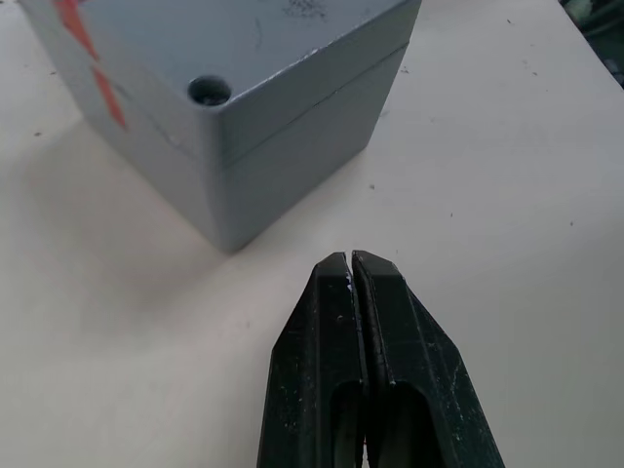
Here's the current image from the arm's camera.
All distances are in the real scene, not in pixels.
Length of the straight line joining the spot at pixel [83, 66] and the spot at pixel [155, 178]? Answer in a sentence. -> It comes to 1.4 inches.
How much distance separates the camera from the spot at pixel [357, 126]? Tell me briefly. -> Roughly 4.8 inches.
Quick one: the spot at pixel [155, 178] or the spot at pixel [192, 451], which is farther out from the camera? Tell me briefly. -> The spot at pixel [155, 178], by depth.
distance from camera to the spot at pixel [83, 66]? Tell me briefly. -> Somewhere near 3.8 inches.
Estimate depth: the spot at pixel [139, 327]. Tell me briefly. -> Estimated at 4.2 inches.
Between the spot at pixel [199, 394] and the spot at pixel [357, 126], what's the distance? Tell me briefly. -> Best guess: 3.6 inches.
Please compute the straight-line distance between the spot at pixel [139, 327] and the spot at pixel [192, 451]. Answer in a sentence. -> It's about 1.4 inches.
